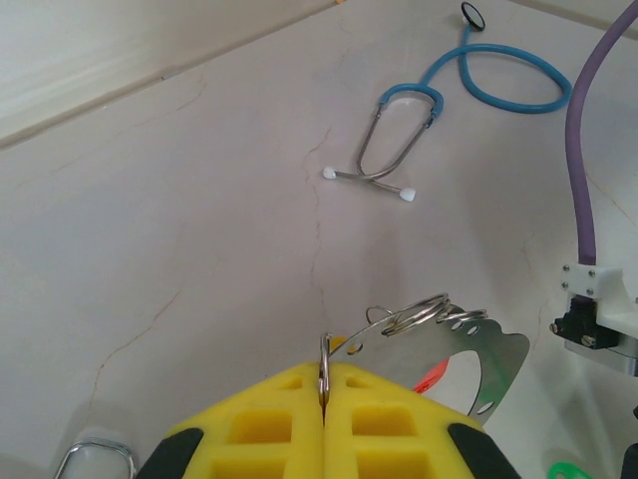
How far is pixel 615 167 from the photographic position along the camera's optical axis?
36.3 centimetres

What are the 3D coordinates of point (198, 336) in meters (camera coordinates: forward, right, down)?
(0.273, -0.084, 0.068)

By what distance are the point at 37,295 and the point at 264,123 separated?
0.856 feet

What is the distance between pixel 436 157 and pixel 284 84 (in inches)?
8.12

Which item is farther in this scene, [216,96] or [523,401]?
[216,96]

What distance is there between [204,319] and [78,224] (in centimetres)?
16.0

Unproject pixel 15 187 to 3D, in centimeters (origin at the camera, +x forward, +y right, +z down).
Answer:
(37.3, -29.3, -5.0)

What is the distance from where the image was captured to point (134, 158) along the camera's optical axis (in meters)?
0.393

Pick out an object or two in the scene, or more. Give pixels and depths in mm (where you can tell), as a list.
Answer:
- curved perforated metal strip [493,364]
- pale table [199,249]: 320 mm
- red tag [429,379]
- keyring [324,361]

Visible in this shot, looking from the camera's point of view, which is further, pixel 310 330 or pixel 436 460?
pixel 310 330

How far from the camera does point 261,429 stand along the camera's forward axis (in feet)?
0.241

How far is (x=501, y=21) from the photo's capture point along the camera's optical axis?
0.551 meters

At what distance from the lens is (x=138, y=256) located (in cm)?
31.8

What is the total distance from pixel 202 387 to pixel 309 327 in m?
0.080

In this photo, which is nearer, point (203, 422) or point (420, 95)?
point (203, 422)

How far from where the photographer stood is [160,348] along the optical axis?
269 mm

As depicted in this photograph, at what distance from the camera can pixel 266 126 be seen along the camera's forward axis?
417 mm

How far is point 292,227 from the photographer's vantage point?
0.332 meters
